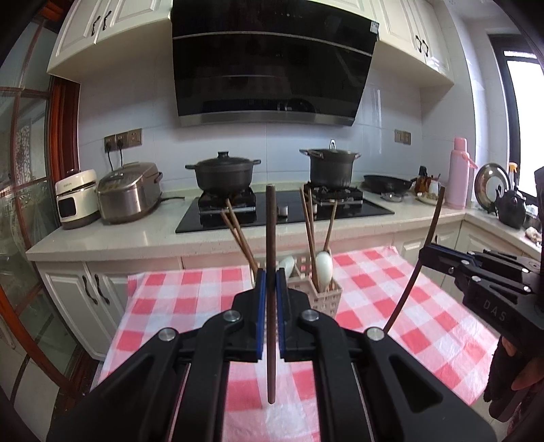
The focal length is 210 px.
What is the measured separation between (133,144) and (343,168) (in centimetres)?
105.9

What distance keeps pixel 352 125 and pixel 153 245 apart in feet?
3.623

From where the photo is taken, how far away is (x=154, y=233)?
23.46 inches

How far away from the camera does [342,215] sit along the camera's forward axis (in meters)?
0.722

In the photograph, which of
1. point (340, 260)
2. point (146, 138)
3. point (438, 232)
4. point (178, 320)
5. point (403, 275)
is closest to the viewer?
point (178, 320)

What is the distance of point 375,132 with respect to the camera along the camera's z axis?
114.6cm

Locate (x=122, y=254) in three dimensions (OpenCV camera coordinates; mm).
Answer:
(-437, 89, 500)

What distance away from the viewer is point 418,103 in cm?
111.0

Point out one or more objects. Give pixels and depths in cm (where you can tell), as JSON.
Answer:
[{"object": "pink flask", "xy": [460, 173]}, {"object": "red-and-white checked cloth", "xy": [190, 299], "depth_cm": 45.5}, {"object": "white spoon", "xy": [324, 267], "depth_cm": 35.1}]

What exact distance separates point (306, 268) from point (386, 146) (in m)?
1.235

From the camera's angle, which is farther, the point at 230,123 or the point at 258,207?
the point at 230,123

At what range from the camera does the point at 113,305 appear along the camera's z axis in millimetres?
573

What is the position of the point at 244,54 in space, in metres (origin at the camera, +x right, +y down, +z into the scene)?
(-0.108, -0.697, 0.654)

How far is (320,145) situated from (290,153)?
0.186m

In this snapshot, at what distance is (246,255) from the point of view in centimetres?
31.5

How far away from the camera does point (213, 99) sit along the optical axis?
795mm

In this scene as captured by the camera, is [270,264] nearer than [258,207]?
Yes

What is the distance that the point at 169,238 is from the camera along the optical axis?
0.555m
